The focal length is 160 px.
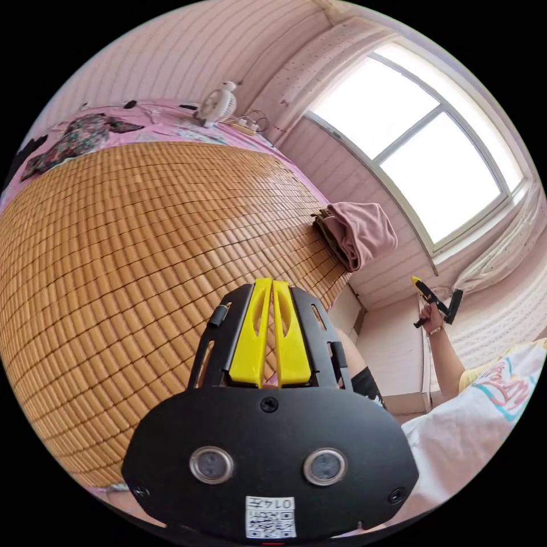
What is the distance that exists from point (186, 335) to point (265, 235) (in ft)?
1.292

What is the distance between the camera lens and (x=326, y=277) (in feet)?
2.027

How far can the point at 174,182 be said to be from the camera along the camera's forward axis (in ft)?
1.356

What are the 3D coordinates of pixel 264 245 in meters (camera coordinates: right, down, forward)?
(-0.039, -0.103, 0.502)

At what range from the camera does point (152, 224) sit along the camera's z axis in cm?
31.9

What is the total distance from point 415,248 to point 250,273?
1931 mm

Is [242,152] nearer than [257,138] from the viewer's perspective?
Yes

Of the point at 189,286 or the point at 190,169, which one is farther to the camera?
the point at 190,169

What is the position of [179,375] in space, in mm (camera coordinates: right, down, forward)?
(-167, 168, 216)

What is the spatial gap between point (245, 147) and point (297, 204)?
1.928 ft

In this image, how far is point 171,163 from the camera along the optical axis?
0.442m

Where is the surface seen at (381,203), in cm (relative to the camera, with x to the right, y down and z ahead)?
(116.1, -82.0, 142.4)

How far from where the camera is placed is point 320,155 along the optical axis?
1.565 meters

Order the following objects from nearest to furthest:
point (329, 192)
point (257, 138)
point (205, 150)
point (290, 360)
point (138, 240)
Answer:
point (290, 360), point (138, 240), point (205, 150), point (257, 138), point (329, 192)

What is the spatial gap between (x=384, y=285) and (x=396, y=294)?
213mm

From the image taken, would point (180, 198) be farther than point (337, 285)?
No

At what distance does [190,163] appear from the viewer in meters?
0.496

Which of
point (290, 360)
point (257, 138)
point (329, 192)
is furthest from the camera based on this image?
point (329, 192)

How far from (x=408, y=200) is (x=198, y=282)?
2.200m

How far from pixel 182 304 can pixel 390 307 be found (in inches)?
90.49

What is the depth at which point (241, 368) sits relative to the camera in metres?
0.063

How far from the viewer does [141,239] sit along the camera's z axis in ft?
0.944

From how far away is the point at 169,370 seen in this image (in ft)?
0.690
